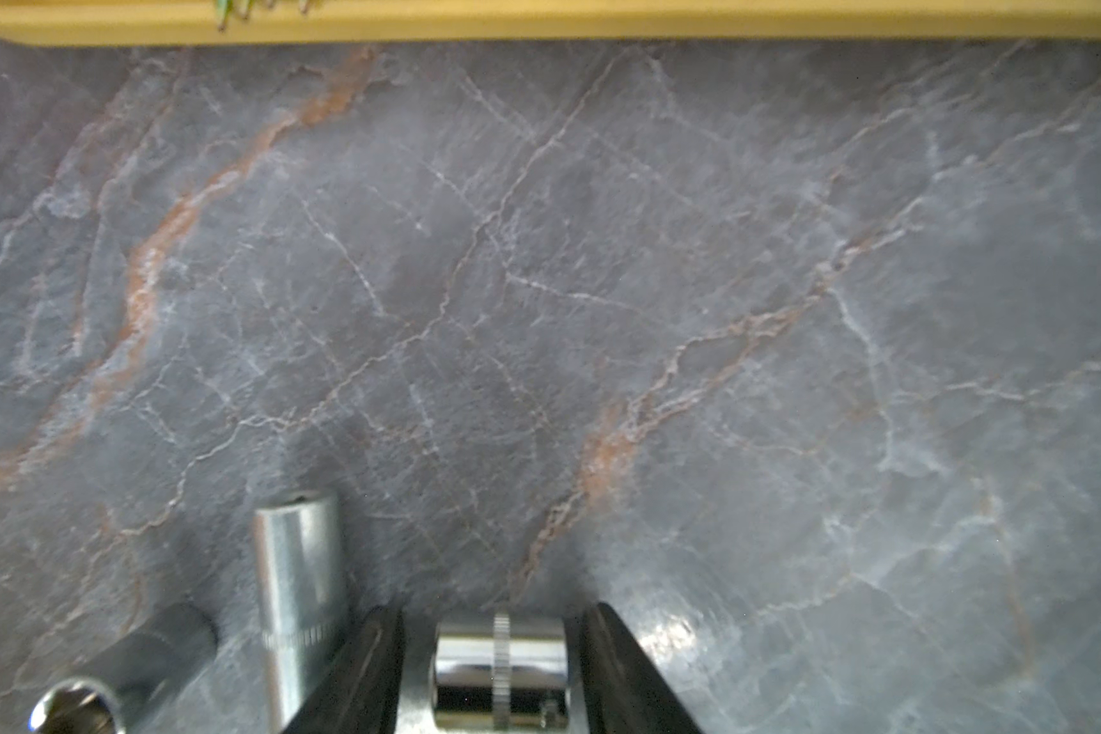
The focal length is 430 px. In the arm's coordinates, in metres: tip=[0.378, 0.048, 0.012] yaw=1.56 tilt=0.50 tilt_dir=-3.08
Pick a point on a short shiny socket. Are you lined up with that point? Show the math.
Short shiny socket: pixel (500, 670)
Spot straight below the gripper: (493, 627)
Offset right in the image ≈ 0.002 m
Offset up in the image ≈ -0.002 m
Image right, in the arm's axes = (cos(yaw), sin(yaw)) = (cos(1.56), sin(1.56)) = (0.011, 1.000)
Image up, in the arm's axes = (-sin(yaw), cos(yaw)) = (-1.000, 0.011)
Move = offset right · image right + offset up · image up = 0.002 · (0.011, 1.000) + (-0.002) · (-1.000, 0.011) = (0.002, 0.002) m
New position = tip + move = (0.378, 0.048) + (0.002, 0.002) = (0.380, 0.050) m
Distance to move = √(0.002² + 0.002²) = 0.003 m
Lined up (within 0.02 m)? 0.003 < 0.02, so yes
